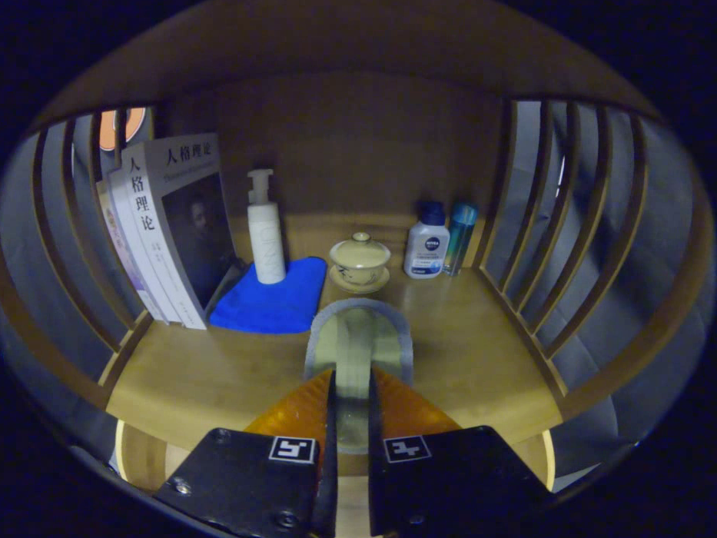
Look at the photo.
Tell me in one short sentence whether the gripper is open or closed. The gripper is slightly open, with a narrow gap between its jaws.
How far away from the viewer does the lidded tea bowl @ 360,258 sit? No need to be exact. 320 millimetres
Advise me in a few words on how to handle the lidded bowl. Gently, keeping it level and the lid on.
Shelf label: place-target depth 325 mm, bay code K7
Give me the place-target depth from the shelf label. 325 mm
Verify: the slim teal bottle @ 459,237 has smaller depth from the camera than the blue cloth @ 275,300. no
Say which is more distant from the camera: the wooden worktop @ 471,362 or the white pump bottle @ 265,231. the white pump bottle
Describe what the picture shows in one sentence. A gripper reaches toward a wooden shelf with slatted sides that holds books, a white pump bottle, a blue cloth, a lidded bowl on a saucer and two small bottles.
